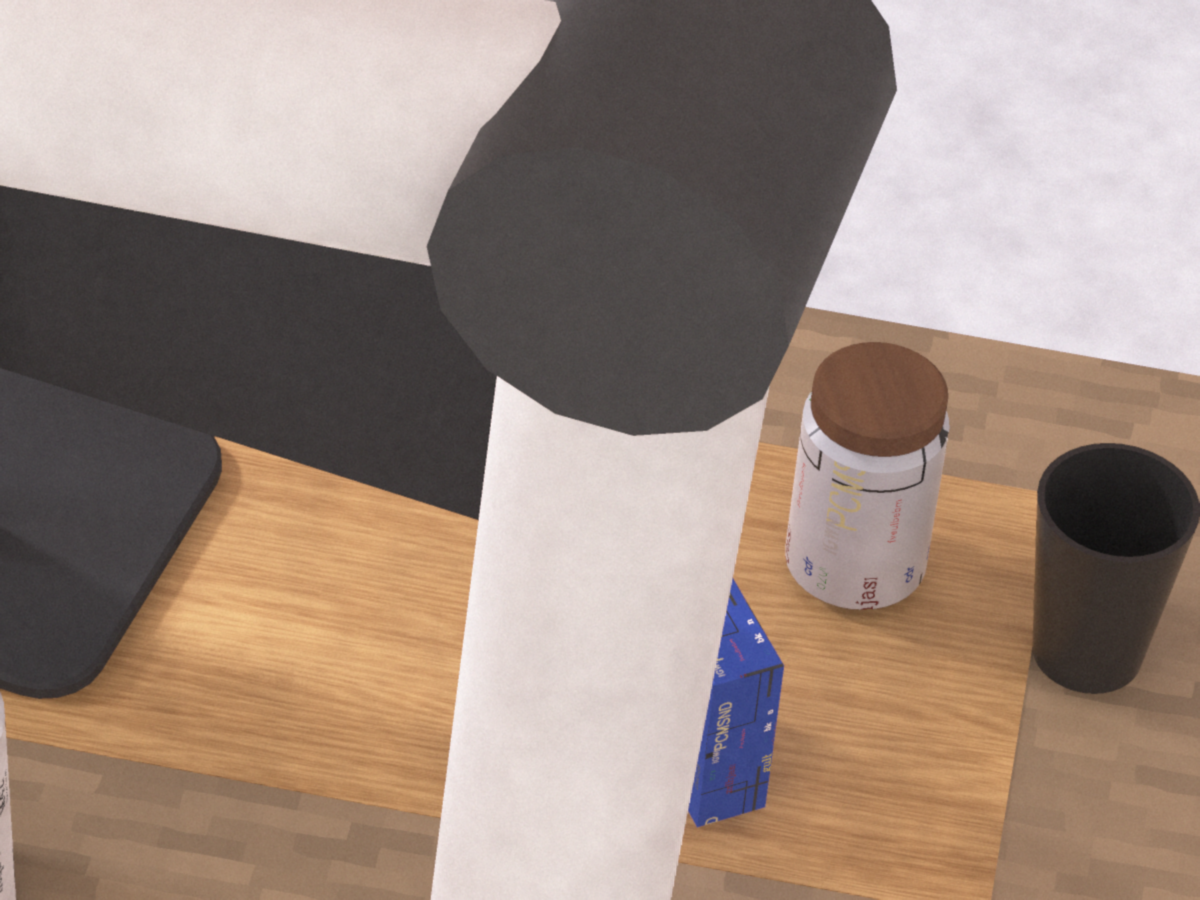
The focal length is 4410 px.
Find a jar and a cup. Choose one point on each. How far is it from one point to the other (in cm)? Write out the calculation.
Jar: pixel (867, 475), depth ≈ 184.5 cm
Cup: pixel (1106, 561), depth ≈ 181.3 cm
Gap across the image ≈ 10.3 cm
Depth gap = 184.5 − 181.3 = 3.2 cm
Straight-line distance = √(gap across the image² + depth gap²) = √(10.3² + 3.2²) = 10.8 cm
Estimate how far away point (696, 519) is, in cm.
115.9
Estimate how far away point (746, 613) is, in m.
1.785
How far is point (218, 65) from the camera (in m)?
1.098
